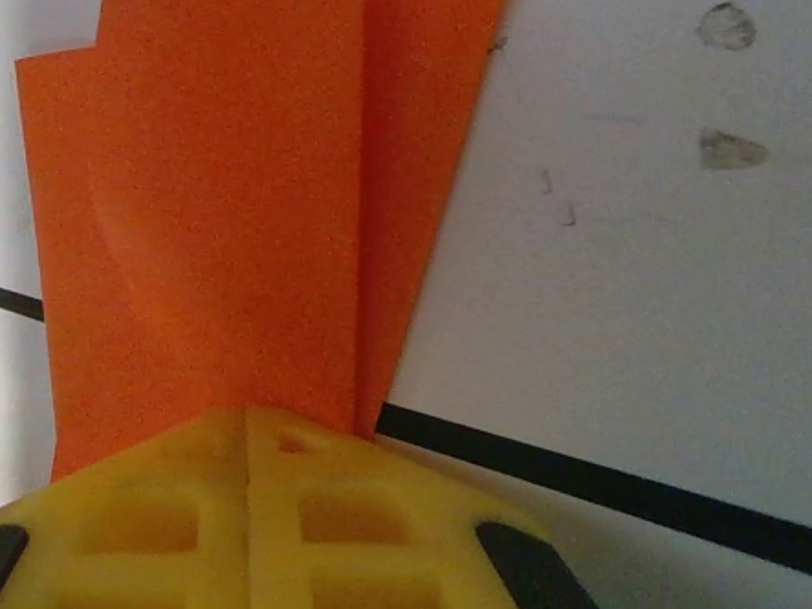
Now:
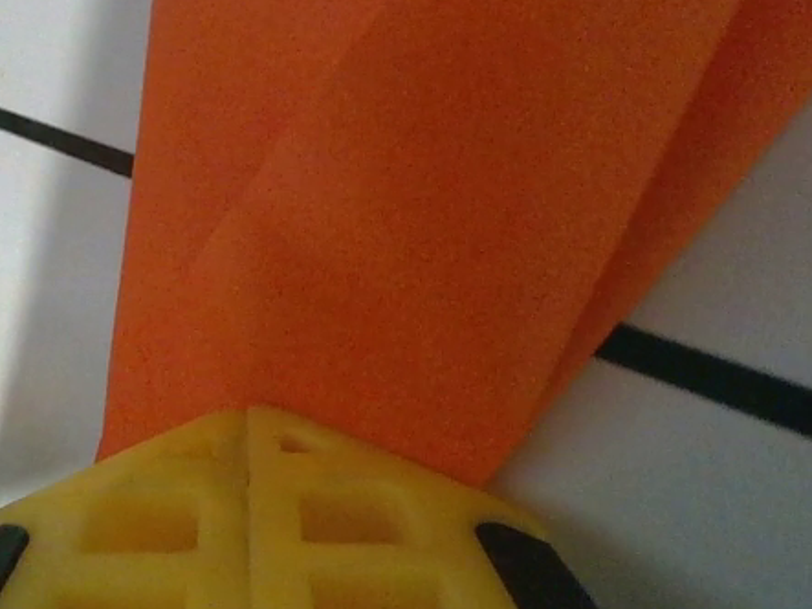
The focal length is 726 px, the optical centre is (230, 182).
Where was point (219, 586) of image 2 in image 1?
on the gripper
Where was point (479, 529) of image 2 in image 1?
on the gripper
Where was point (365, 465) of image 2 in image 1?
on the gripper
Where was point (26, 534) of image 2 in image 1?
on the gripper
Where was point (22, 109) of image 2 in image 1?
out of view
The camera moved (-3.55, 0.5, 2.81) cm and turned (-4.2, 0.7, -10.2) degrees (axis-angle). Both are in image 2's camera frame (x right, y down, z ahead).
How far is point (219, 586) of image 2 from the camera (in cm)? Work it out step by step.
Same point in image 1: it moves with the camera, so can't triangulate
Estimated depth: about 5.6 cm
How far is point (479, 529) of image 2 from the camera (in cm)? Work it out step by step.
Same point in image 1: it moves with the camera, so can't triangulate
Estimated depth: about 6.2 cm
